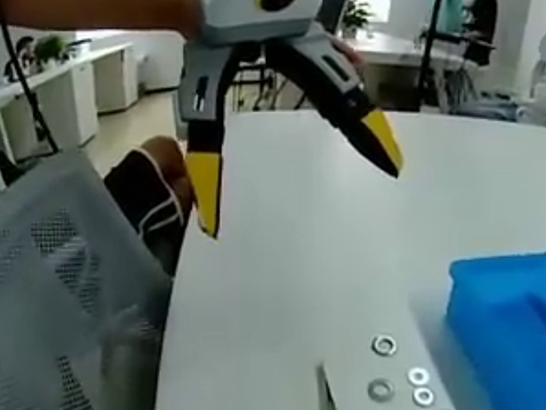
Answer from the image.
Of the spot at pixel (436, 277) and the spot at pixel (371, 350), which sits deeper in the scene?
the spot at pixel (436, 277)

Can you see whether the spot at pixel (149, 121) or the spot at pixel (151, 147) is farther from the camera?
the spot at pixel (149, 121)

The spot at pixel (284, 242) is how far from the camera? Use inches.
16.2 in

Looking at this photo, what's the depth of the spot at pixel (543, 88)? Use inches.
69.9 in

